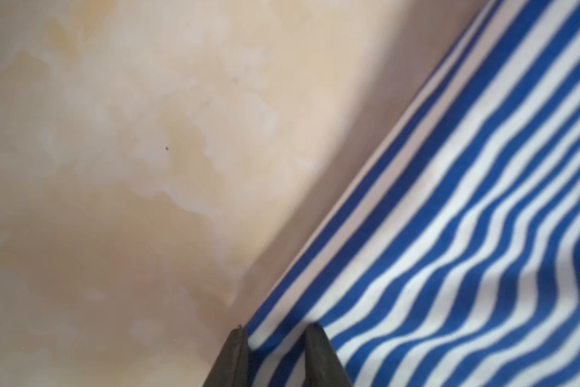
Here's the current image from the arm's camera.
The displacement from the fingertips to the striped cloth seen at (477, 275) in the end-effector frame is 6.3 cm to the right, 2.8 cm up and 0.3 cm forward.
